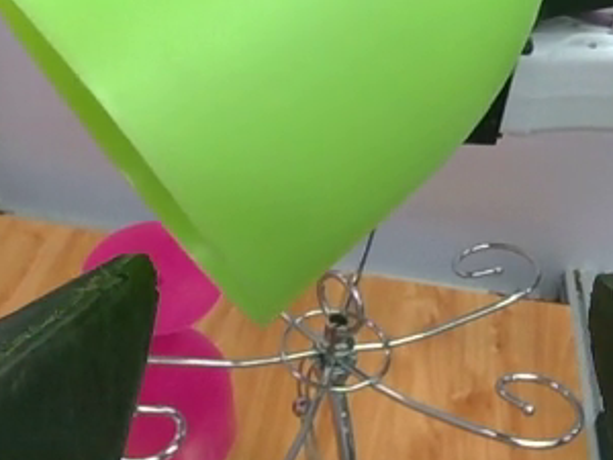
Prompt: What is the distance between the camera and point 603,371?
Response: 0.135 m

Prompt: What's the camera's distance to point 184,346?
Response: 0.479 m

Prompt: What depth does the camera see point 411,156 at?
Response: 0.132 m

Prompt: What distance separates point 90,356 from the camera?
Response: 0.121 m

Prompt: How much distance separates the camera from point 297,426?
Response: 0.767 m

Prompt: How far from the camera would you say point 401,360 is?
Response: 0.836 m

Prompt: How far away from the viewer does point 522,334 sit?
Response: 0.875 m

